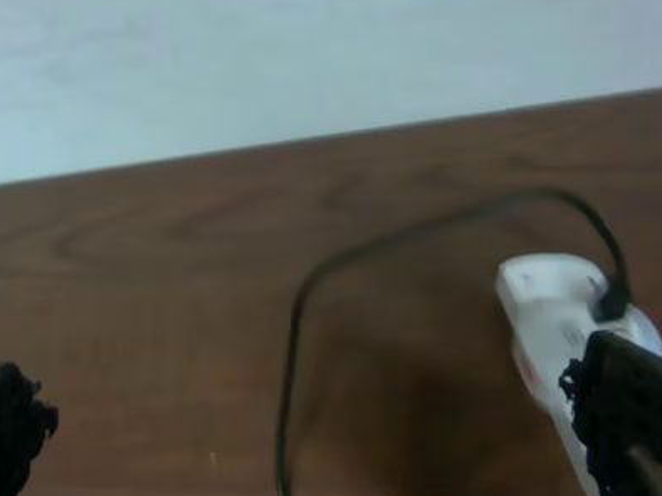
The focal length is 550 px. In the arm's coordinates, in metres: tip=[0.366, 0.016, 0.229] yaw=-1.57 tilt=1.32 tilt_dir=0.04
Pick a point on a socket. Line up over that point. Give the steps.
Socket: pixel (540, 316)
Going straight down, the gripper lands: below the image
Error right in the image ≈ 0.117 m
Error up in the image ≈ 0.144 m
Image right, in the arm's axes = (cos(yaw), sin(yaw)) = (cos(-1.57), sin(-1.57)) = (0.001, -1.000)
Image up, in the arm's axes = (-sin(yaw), cos(yaw)) = (1.000, 0.001)
Move = error right × image right + error up × image up = 0.117 × (0.001, -1.000) + 0.144 × (1.000, 0.001) = (0.144, -0.117) m
New position = tip + move = (0.366, 0.016) + (0.144, -0.117) = (0.510, -0.101) m
Distance to move = √(0.144² + (-0.117)²) = 0.186 m
Lined up before the move (within 0.02 m)? 0.186 ≥ 0.02, so no
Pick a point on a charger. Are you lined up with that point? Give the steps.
Charger: pixel (294, 353)
Going straight down, the gripper lands: below the image
Error right in the image ≈ -0.029 m
Error up in the image ≈ 0.174 m
Image right, in the arm's axes = (cos(yaw), sin(yaw)) = (cos(-1.57), sin(-1.57)) = (0.001, -1.000)
Image up, in the arm's axes = (-sin(yaw), cos(yaw)) = (1.000, 0.001)
Move = error right × image right + error up × image up = -0.029 × (0.001, -1.000) + 0.174 × (1.000, 0.001) = (0.174, 0.029) m
New position = tip + move = (0.366, 0.016) + (0.174, 0.029) = (0.540, 0.045) m
Distance to move = √(0.174² + 0.029²) = 0.176 m
Lined up (within 0.02 m)? 0.176 ≥ 0.02, so no
